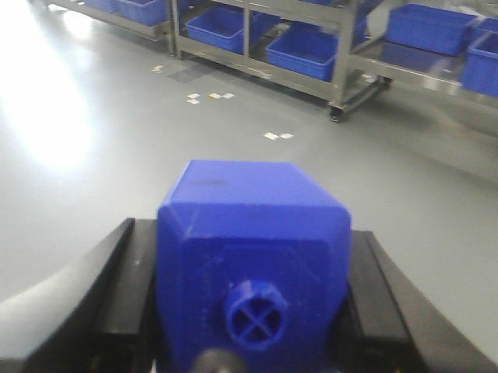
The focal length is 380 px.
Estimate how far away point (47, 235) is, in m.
1.407
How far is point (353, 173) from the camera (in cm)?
173.9
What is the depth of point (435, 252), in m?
1.374
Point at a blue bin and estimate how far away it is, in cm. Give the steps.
Pixel: (419, 26)
Edges: (389, 21), (469, 37)
Size in the image = √((469 - 389)² + (37 - 21)²) = 82 px
Real size ≈ 38.4 cm
Depth = focal length × real size / size in the image = 380 × 38.4 / 82 = 178.0 cm
